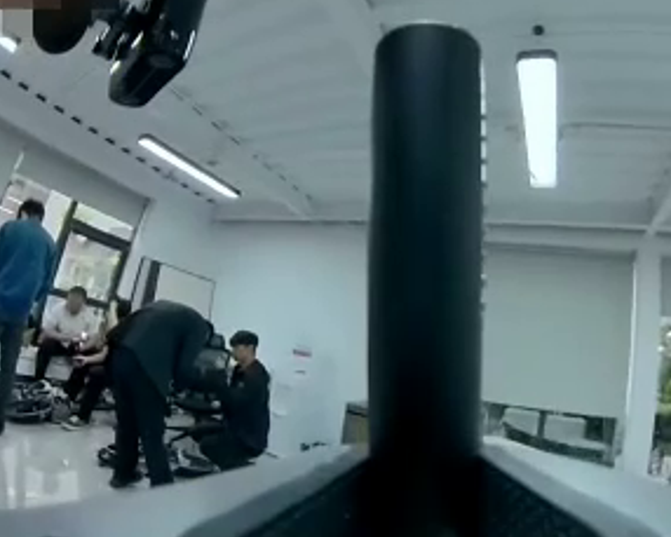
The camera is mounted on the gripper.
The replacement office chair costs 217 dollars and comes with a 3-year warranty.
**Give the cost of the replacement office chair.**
The replacement office chair costs 217 dollars.

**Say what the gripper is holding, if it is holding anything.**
Nothing that can be seen

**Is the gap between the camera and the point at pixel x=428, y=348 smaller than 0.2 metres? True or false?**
True.

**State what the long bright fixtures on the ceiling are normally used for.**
Lighting the room

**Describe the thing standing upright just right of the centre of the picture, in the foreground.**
It is a thick, dark, cylindrical post or tube.

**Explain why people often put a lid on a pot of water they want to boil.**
A lid keeps the heat in, so the water boils sooner.

